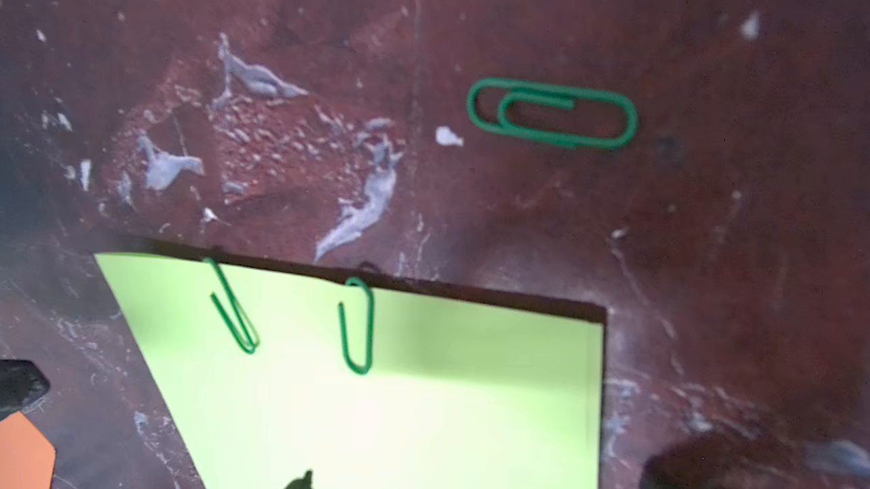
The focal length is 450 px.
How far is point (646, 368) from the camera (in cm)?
8.6
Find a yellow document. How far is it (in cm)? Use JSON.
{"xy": [465, 427], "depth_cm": 11.0}
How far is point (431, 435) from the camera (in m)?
0.116
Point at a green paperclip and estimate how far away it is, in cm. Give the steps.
Location: (555, 96)
Edge pixels: (467, 104), (637, 126)
Size in the image = √((637 − 467)² + (126 − 104)²) = 171 px
Real size ≈ 2.9 cm
Depth = focal length × real size / size in the image = 450 × 2.9 / 171 = 7.6 cm
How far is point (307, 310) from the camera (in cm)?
11.8
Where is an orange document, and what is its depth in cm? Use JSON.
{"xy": [3, 444], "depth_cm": 28.3}
